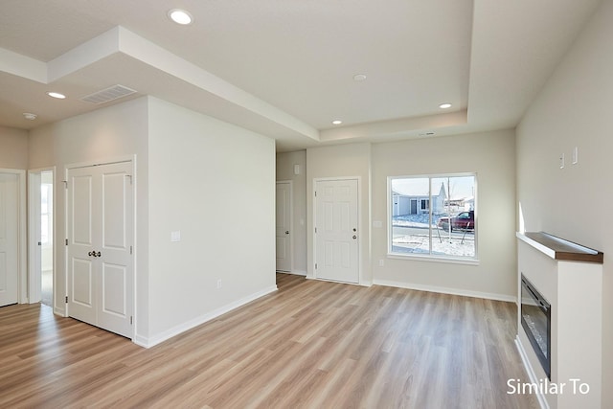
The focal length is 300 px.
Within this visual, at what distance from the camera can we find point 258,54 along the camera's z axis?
108 inches

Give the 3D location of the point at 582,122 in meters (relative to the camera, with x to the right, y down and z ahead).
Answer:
(1.90, -0.57, 2.04)

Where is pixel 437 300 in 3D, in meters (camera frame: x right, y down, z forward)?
(2.11, 1.55, 4.79)

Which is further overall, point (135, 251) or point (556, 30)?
point (135, 251)

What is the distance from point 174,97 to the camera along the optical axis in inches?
129

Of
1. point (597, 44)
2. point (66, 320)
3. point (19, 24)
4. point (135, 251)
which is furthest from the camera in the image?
point (66, 320)

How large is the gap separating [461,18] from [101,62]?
2.90 metres

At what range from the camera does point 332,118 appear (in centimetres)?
479

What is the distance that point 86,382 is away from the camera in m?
2.55

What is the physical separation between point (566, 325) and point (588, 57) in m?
1.75

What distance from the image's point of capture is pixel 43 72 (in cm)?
284

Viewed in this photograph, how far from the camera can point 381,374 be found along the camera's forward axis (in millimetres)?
2691

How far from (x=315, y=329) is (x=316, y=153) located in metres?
3.57

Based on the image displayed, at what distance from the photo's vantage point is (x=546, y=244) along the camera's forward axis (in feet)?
6.98

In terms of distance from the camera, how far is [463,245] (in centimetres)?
517

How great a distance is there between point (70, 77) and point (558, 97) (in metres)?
4.37

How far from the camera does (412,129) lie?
15.8 feet

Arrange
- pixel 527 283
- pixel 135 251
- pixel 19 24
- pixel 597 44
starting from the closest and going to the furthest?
pixel 597 44 → pixel 19 24 → pixel 527 283 → pixel 135 251

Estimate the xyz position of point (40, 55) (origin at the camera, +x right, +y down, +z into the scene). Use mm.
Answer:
(-2434, -1368, 2713)

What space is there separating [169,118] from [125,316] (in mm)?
2347

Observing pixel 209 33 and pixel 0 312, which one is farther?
pixel 0 312

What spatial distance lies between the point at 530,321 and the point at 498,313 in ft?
5.43
